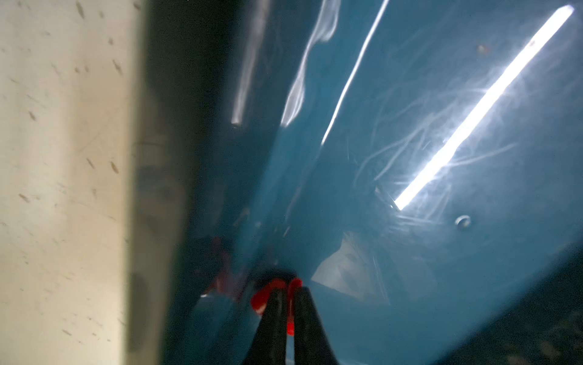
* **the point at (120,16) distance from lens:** 7.0 cm
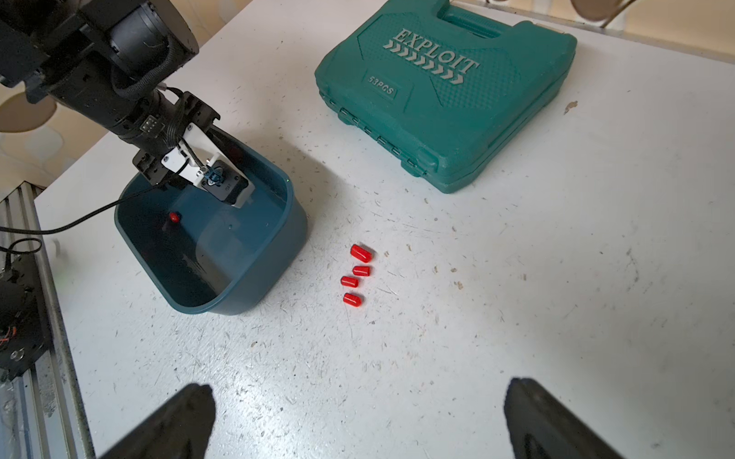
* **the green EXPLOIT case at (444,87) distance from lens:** 32.5 cm
